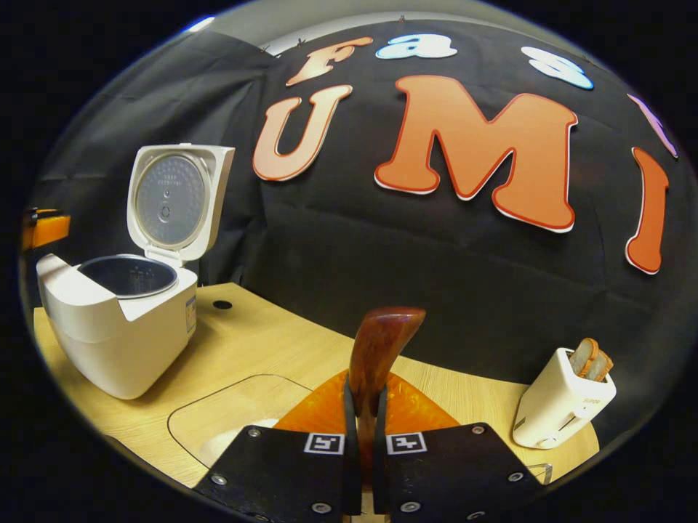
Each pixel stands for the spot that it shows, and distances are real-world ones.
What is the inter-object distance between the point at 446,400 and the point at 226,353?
0.440 m

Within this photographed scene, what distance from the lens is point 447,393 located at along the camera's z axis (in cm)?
35.7

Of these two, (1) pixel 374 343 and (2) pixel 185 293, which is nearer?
(1) pixel 374 343

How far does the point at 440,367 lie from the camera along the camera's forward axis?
17.75 inches

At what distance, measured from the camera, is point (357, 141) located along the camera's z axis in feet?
1.376

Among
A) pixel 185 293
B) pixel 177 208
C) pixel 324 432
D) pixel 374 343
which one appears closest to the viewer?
pixel 324 432

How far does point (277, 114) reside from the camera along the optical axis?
0.498 meters

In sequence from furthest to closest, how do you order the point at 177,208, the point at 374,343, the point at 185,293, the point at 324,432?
the point at 177,208 > the point at 185,293 > the point at 374,343 > the point at 324,432

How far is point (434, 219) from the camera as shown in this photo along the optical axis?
38.4 centimetres

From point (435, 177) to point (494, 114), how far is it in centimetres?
19.9

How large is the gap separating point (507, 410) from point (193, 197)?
73.9cm

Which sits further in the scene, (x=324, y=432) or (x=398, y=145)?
(x=398, y=145)

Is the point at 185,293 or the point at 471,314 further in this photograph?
the point at 471,314

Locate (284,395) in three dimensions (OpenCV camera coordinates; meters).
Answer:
(-0.110, 0.247, 0.313)

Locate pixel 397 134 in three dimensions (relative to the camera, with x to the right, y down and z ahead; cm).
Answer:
(8.8, -27.9, 37.9)

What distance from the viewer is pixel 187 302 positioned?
312 millimetres

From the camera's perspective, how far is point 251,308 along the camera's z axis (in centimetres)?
62.3

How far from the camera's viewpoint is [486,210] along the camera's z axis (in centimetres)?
33.7

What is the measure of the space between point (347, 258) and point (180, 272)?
33.7 cm

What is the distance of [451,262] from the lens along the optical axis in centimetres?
38.8

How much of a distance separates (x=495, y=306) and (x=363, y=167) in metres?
0.393

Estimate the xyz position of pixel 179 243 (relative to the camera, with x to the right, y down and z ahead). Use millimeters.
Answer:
(-326, -41, 362)

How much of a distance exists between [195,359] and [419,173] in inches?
22.54
